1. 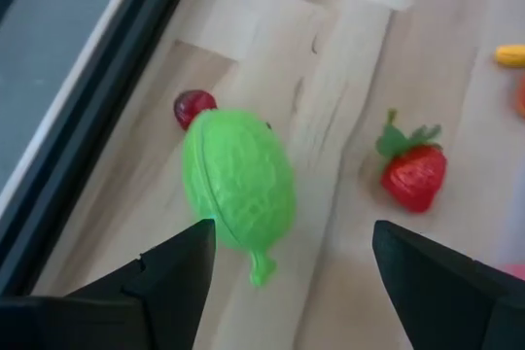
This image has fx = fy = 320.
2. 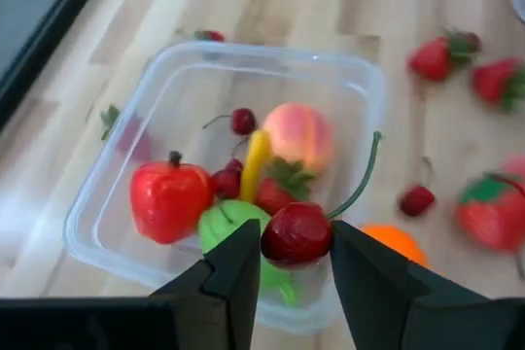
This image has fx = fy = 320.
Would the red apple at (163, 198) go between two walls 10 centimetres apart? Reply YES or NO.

YES

